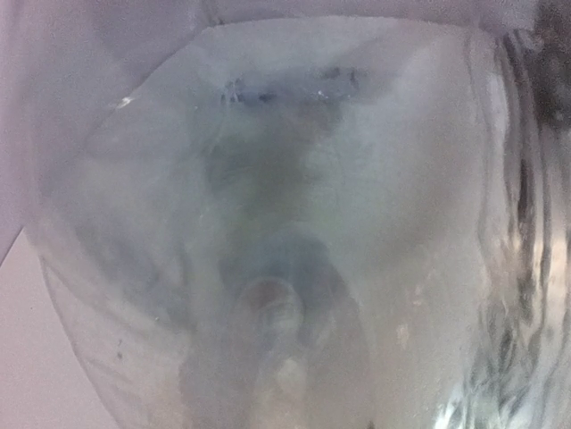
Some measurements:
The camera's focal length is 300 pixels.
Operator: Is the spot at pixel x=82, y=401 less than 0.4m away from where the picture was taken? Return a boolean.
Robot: true
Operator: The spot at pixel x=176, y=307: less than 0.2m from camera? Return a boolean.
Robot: false
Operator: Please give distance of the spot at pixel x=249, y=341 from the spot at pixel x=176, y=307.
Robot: 0.088m
